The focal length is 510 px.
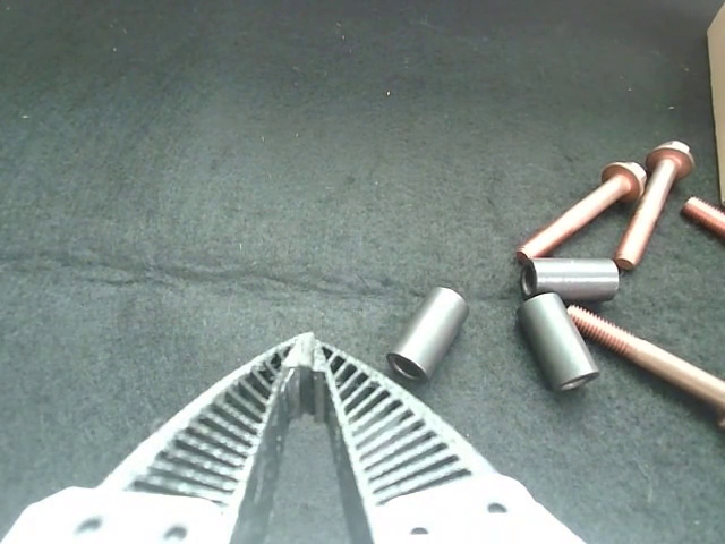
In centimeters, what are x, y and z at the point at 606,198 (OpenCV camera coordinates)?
(10.1, -3.2, 21.3)

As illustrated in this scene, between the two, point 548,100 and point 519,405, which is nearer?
point 519,405

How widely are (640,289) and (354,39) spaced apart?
0.196 m

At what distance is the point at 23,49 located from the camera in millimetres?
277

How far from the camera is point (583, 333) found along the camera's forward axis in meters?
0.189

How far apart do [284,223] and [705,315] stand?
0.169 m

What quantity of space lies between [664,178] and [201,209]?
0.199 m

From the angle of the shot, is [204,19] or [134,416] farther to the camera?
[204,19]

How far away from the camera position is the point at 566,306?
197 millimetres

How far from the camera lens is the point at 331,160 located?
0.235 metres

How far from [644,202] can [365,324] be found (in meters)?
0.130

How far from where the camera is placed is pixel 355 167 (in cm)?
23.3

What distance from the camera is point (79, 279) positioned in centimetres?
20.1

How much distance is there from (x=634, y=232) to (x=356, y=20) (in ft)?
0.624

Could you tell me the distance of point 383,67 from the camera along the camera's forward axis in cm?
27.1

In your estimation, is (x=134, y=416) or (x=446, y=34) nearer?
(x=134, y=416)

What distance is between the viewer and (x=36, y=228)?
21.3 centimetres

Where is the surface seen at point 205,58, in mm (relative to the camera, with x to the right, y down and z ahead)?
(-84, -115, 274)

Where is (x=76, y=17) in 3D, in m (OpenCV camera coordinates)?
(-0.164, -0.147, 0.292)

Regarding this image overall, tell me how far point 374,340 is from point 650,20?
0.847ft

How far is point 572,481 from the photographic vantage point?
0.539 feet
